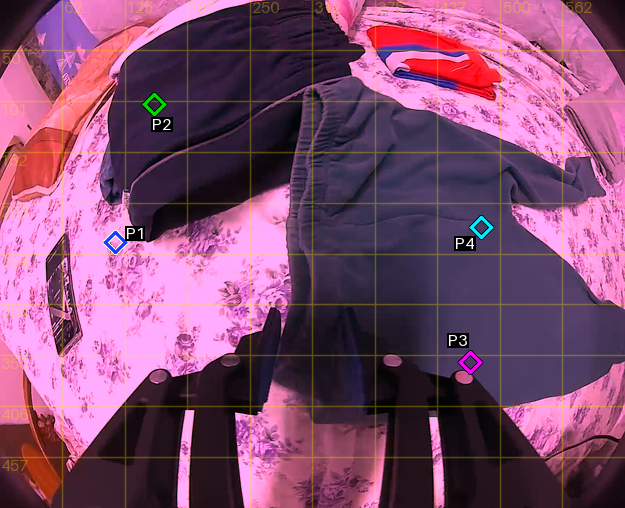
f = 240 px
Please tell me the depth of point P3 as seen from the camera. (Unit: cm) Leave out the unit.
14.0
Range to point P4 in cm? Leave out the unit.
17.4
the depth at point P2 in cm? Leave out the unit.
12.8
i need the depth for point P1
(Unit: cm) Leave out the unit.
19.2
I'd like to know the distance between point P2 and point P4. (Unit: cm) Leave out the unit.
29.2
